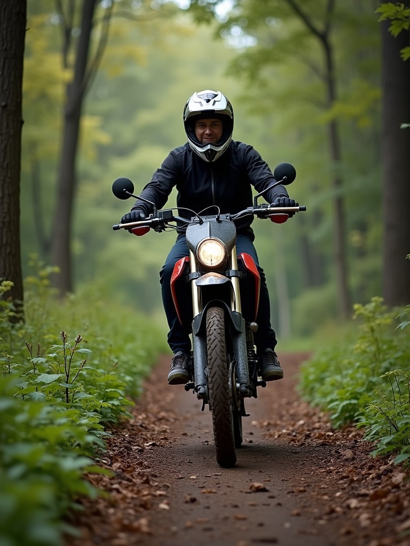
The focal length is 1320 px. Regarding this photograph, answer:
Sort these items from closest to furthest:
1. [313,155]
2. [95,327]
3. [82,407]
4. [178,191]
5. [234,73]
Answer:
[82,407], [178,191], [95,327], [234,73], [313,155]

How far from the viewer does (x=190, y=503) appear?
25.0 ft

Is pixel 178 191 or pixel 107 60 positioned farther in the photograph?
pixel 107 60

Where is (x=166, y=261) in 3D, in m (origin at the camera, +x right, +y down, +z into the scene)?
(-0.31, -0.10, 10.66)

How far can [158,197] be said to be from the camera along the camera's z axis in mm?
10914

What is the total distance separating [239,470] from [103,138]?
35.5 m

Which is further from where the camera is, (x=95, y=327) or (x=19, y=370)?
(x=95, y=327)

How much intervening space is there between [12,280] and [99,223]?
45633 millimetres

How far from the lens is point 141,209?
10.3 meters

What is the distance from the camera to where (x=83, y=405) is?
31.4ft

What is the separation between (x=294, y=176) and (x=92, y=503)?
405cm

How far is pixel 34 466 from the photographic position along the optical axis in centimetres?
590

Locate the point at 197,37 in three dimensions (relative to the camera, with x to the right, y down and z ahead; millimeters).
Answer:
(-392, -12836, 71500)

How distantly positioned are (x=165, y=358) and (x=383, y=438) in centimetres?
2088

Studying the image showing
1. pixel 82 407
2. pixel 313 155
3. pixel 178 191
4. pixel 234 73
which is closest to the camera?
pixel 82 407

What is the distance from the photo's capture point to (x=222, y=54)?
70.4 meters

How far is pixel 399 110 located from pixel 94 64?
43.0 feet

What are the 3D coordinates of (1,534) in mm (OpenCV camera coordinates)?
(-669, 859, 4324)

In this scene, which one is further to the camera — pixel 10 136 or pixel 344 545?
pixel 10 136

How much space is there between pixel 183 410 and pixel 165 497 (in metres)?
8.57

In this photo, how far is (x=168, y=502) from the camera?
7633mm

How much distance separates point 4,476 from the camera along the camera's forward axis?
17.1ft

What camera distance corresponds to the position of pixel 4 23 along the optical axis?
43.3ft
